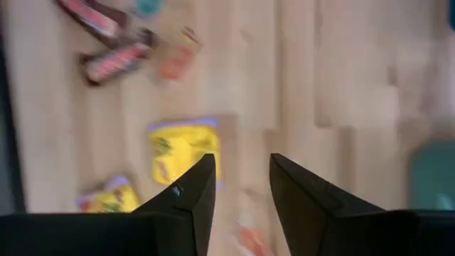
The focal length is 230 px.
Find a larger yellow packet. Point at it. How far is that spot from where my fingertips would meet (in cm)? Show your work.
Where the fingertips would meet: at (248, 166), depth ≈ 10.9 cm
Larger yellow packet: at (183, 139), depth ≈ 26.2 cm
Forward = object depth - fingertip depth = 26.2 - 10.9 = 15.3 cm
Right of the fingertips ≈ -5.9 cm
Down from the fingertips ≈ -0.4 cm
Total distance = sqrt(forward^2 + right^2 + down^2) = sqrt(15.3^2 + (-5.9)^2 + (-0.4)^2) = 16.4 cm
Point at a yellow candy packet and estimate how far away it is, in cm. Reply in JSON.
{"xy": [114, 200], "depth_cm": 26.4}
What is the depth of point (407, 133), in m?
0.254
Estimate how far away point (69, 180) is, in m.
0.287
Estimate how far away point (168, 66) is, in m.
0.262
